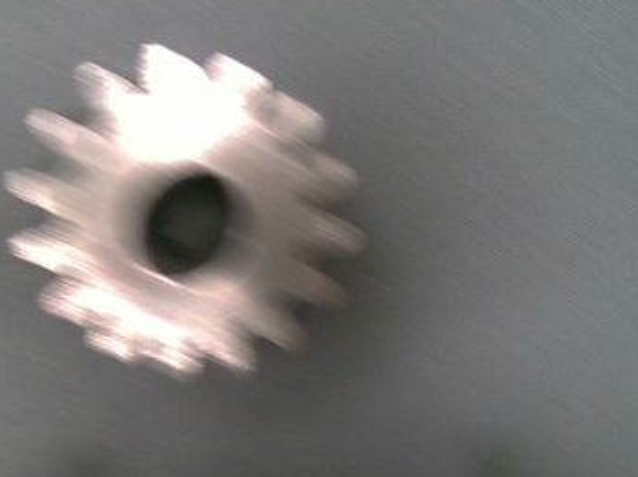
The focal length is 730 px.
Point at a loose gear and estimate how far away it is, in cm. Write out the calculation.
Location: (186, 234)
Edge pixels: (131, 361), (237, 65)
Size in pixels = sqrt((237 - 131)^2 + (361 - 65)^2) = 314 px
True size: about 5.0 cm
Distance from the camera = focal length * true size / size in pixels = 730 * 5.0 / 314 = 11.6 cm
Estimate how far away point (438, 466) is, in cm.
13.7
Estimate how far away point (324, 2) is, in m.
0.107
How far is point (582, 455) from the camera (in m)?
0.138
